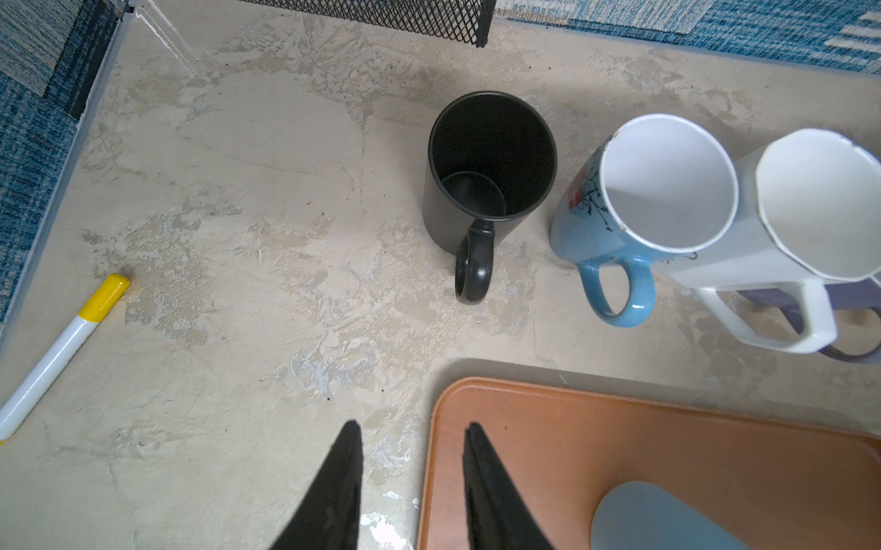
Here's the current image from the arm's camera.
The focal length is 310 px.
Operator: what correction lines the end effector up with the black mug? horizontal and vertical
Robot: Right: 0.064 m / up: 0.032 m.
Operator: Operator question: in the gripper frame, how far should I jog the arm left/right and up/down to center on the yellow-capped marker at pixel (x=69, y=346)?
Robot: Left: 0.276 m / down: 0.075 m.
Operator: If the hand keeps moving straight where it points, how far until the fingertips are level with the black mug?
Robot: Approximately 0.218 m.
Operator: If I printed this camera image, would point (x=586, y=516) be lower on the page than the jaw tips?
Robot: Yes.
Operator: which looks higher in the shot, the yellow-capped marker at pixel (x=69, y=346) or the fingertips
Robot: The yellow-capped marker at pixel (x=69, y=346).
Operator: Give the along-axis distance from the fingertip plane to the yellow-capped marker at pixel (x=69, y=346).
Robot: Approximately 0.131 m.
